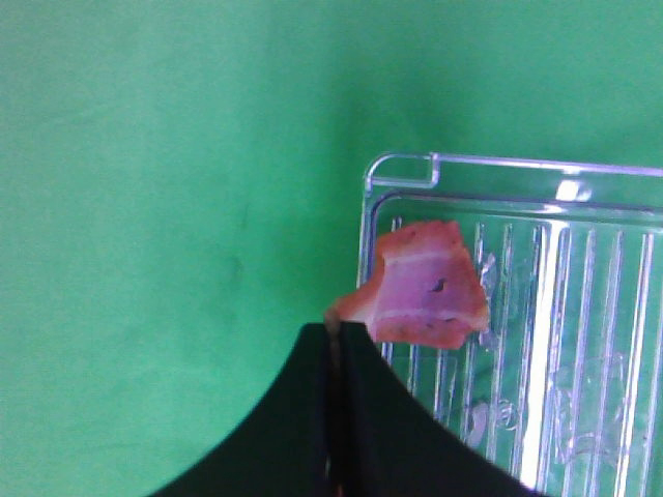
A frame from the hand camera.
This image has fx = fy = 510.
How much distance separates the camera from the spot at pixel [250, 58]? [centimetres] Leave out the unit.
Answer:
19.3
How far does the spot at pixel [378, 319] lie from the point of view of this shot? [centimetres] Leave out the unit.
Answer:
19.5
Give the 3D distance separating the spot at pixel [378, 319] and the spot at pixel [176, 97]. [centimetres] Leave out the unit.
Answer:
11.3
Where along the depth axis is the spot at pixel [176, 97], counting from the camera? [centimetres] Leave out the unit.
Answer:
19.3
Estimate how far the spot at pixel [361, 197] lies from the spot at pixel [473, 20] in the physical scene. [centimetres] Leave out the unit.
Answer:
7.9
